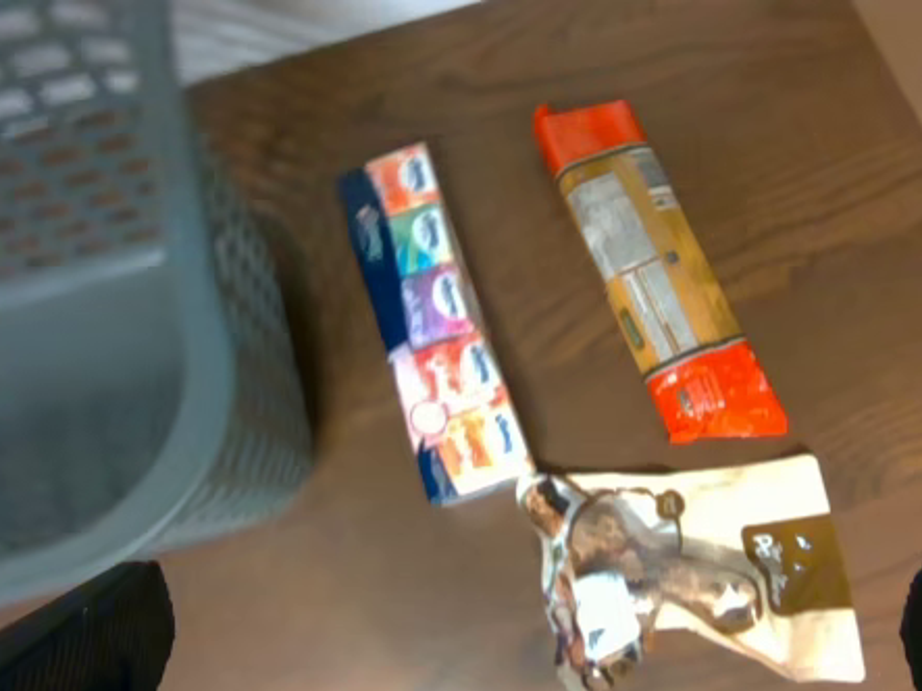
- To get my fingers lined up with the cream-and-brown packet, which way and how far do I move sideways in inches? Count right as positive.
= +4.4
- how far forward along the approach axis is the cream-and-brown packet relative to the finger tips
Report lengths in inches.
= 12.6
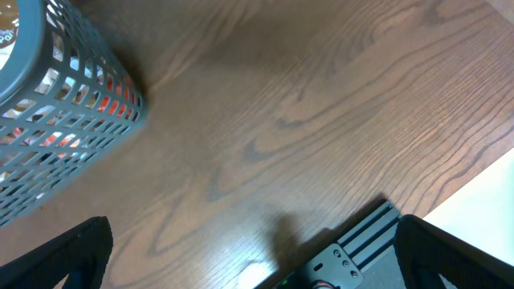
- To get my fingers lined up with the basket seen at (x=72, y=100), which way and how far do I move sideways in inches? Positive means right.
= -8.0
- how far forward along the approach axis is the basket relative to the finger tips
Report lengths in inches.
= 8.1
